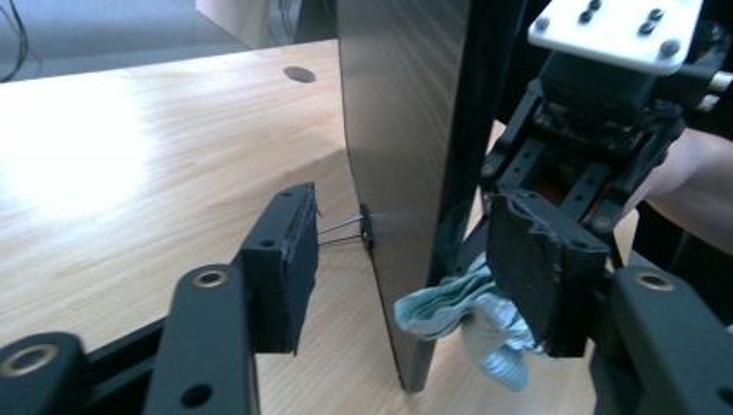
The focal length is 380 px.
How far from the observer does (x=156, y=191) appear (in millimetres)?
331

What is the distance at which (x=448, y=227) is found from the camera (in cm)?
14.2

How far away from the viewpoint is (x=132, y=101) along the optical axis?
0.409 metres

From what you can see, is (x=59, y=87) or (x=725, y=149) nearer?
(x=725, y=149)

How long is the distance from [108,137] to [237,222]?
0.160m

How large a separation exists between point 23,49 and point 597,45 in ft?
6.302

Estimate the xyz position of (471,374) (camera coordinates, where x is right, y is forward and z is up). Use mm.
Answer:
(84, 294, -132)

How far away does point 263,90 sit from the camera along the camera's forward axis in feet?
1.659

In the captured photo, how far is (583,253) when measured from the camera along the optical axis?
0.071 metres

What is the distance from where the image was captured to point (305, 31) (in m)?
1.868

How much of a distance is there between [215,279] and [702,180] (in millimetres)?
335

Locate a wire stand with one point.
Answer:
(341, 232)

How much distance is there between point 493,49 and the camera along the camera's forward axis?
3.24 inches

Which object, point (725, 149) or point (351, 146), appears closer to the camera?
point (725, 149)

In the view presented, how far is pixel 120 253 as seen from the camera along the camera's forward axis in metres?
0.279

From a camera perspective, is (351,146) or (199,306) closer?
(199,306)

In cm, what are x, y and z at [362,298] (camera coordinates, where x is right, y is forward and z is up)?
(-0.2, 31.5, -7.7)

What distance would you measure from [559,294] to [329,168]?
0.368 meters
